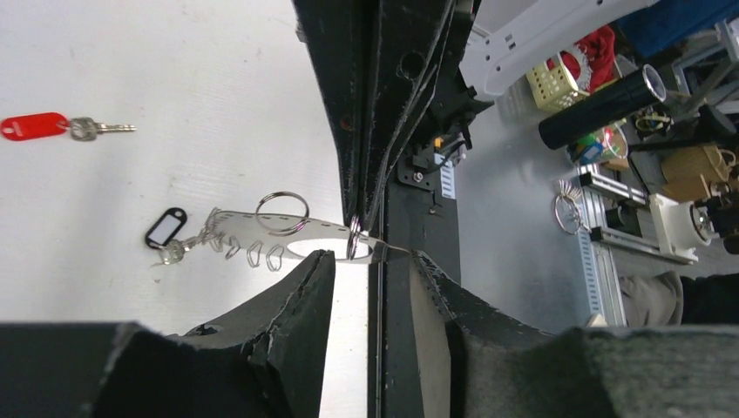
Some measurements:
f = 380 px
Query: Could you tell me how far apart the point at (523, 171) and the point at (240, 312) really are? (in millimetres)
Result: 716
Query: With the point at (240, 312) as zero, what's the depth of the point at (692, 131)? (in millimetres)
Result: 2636
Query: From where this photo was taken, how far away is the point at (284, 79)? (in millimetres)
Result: 499
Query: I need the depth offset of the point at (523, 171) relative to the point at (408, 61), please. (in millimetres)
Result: 595
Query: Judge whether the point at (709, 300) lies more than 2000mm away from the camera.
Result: no
